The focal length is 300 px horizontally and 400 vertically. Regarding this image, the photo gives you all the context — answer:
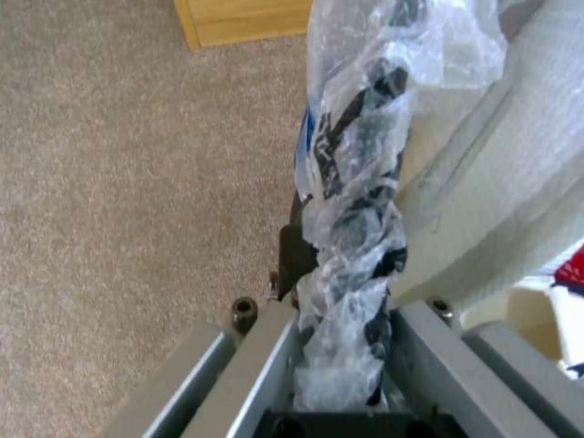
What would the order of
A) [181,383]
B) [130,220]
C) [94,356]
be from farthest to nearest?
[130,220] > [94,356] > [181,383]

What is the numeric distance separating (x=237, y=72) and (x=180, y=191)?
13.9 cm

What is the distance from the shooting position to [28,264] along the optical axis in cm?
32.4

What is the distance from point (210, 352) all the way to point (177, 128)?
13.00 inches

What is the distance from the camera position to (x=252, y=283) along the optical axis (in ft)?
1.087

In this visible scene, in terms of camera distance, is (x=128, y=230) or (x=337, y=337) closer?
(x=337, y=337)

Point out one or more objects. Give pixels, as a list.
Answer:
- crumpled liner (353,243)

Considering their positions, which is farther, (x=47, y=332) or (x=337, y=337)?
(x=47, y=332)

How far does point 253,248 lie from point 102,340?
17.3 centimetres

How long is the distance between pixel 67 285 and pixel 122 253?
6.1 cm

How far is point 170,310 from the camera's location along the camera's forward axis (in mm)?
318

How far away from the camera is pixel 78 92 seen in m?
0.374

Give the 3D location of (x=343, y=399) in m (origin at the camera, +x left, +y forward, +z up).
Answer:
(-0.016, 0.088, -0.040)

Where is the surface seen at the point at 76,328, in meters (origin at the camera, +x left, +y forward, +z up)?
(0.227, 0.309, -0.085)

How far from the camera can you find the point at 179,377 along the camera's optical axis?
76 mm

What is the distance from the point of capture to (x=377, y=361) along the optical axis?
3.56 inches

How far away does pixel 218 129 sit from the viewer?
1.212 ft

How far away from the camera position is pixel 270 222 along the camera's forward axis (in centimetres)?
34.6
